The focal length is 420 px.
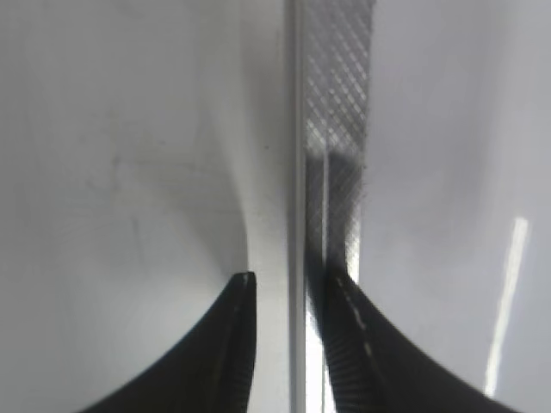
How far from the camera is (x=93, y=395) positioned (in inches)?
4.83

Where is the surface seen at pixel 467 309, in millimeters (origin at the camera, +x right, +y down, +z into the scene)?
(50, 31, 114)

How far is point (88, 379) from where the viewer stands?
12.1 cm

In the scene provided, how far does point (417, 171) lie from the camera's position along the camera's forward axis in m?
0.105

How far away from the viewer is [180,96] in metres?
0.097

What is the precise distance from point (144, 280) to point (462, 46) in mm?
94

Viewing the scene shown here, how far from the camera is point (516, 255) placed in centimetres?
11.0

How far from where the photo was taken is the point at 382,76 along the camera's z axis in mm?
99

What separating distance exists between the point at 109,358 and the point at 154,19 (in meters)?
0.089

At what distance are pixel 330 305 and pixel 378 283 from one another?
0.057 ft

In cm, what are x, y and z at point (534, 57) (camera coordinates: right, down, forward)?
(5.8, -3.1, 9.6)

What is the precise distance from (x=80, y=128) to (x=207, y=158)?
0.028 metres

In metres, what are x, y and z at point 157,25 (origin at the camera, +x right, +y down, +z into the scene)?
(-0.026, -0.036, 0.090)

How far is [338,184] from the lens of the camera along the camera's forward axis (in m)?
0.106

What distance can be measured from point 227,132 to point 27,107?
0.044 m

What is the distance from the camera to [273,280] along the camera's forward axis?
0.111 metres

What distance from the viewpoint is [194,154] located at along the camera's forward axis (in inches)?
4.01
